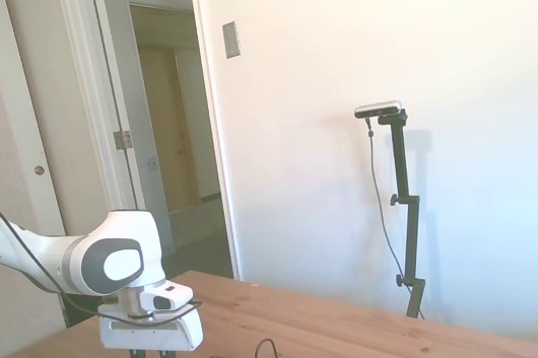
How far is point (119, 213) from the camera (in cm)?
66.2
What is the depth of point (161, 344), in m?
0.701
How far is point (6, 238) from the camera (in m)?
0.585
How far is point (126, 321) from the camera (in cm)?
72.3
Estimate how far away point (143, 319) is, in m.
0.710
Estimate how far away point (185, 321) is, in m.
0.672
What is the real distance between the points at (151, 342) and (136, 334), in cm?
3.3
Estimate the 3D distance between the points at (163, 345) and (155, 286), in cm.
10.7
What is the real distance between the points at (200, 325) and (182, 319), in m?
0.046
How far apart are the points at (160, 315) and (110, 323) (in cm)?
12.1
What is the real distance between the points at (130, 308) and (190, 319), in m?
0.104
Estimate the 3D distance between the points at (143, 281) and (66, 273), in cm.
12.5
